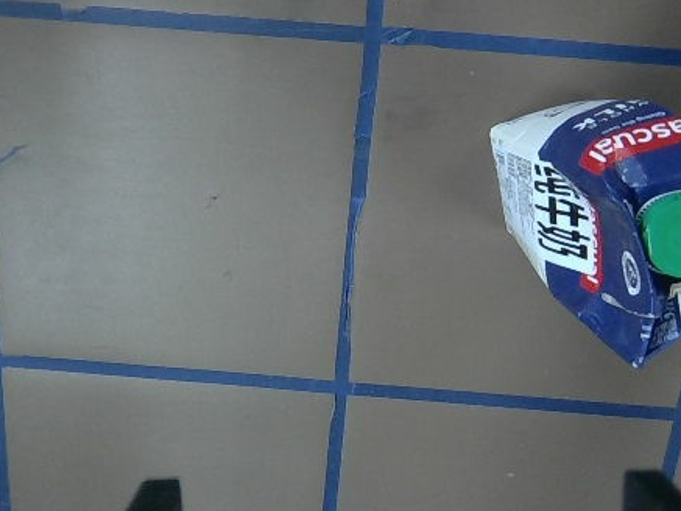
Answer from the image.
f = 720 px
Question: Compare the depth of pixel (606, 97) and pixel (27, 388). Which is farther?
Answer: Pixel (27, 388)

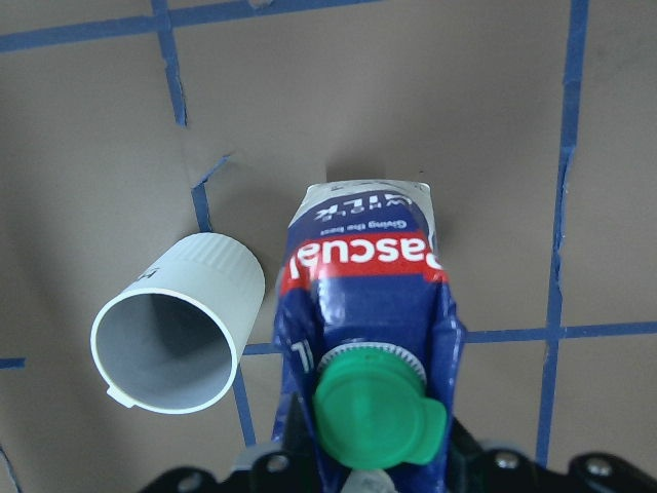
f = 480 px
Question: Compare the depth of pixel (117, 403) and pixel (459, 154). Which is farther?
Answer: Pixel (117, 403)

